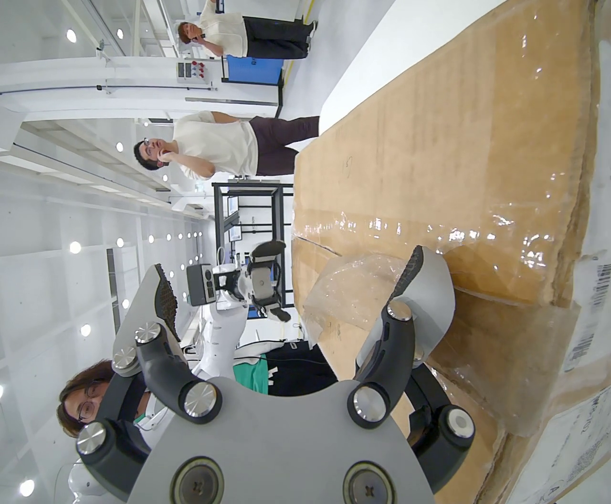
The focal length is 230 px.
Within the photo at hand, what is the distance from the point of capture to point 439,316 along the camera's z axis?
0.077 metres

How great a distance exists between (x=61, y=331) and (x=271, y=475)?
4944 millimetres

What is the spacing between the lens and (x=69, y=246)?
355.9 cm

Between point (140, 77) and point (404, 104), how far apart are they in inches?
177.56

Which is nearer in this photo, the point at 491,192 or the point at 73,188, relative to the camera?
the point at 491,192

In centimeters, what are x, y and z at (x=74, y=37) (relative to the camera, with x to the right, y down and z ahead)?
(-325.8, -306.3, 295.1)

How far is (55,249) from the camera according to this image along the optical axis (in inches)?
131.22

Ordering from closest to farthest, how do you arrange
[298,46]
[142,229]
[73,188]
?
[298,46] < [73,188] < [142,229]

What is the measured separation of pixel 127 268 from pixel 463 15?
5720mm

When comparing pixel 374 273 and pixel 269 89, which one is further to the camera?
pixel 269 89

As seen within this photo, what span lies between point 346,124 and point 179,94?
14.750 ft

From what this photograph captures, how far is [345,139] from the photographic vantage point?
183mm

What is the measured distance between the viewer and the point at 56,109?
2.892 metres

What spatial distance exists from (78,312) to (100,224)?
1.581 m

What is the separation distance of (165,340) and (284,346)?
840mm

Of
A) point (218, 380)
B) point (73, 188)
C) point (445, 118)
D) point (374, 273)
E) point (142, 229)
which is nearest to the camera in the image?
point (218, 380)

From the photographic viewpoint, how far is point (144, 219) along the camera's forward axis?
5.227m

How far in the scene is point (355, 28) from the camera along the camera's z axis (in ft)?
5.514

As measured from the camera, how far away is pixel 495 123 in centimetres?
7.8

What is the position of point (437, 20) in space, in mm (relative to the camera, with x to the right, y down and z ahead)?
(176, -278, 254)

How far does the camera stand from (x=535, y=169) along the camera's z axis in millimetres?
67

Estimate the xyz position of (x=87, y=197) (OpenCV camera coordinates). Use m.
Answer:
(-3.710, -0.832, 3.936)

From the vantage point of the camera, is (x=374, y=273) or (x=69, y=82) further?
(x=69, y=82)
